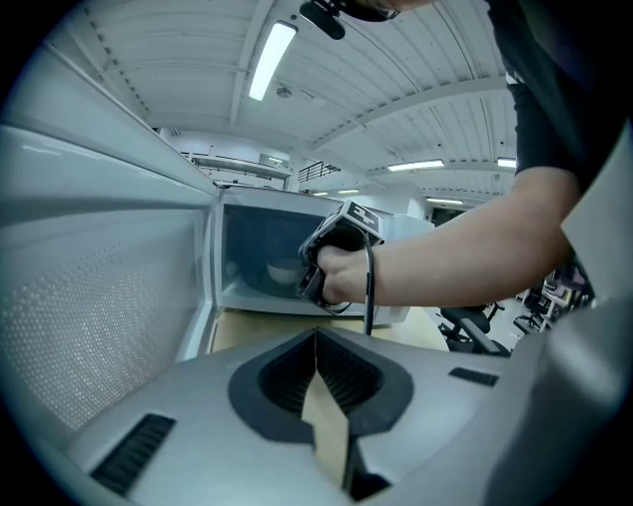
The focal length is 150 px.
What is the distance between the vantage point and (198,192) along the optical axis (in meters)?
0.153

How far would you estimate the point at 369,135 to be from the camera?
2465 millimetres

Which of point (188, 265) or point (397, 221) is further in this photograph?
point (397, 221)

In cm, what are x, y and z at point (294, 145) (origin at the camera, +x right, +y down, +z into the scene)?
(-51.4, -249.1, 302.4)

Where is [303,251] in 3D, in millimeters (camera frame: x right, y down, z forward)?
(-21, -3, 237)

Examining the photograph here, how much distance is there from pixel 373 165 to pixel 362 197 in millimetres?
1522

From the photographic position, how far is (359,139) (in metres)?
2.682

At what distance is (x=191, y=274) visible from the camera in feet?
0.593

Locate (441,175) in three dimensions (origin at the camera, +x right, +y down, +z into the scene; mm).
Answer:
(3431, -2142, 3160)

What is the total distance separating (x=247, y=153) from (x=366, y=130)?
3197 millimetres

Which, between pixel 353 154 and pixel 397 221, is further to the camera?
pixel 353 154

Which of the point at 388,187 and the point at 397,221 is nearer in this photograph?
the point at 397,221

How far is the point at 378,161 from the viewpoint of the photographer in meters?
3.520

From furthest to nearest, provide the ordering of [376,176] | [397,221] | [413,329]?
[376,176] > [413,329] > [397,221]

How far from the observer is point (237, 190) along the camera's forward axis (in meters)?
0.235

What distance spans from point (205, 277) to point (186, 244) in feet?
0.292

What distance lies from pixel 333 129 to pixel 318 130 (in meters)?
0.322

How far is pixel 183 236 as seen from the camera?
0.491ft

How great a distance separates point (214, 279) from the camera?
254 mm

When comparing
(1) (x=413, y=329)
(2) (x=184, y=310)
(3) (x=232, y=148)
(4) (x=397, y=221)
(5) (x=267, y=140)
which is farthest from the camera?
(3) (x=232, y=148)

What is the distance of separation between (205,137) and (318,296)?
523.9 cm

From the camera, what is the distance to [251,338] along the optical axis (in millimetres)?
242

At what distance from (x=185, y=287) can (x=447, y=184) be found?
5845 millimetres
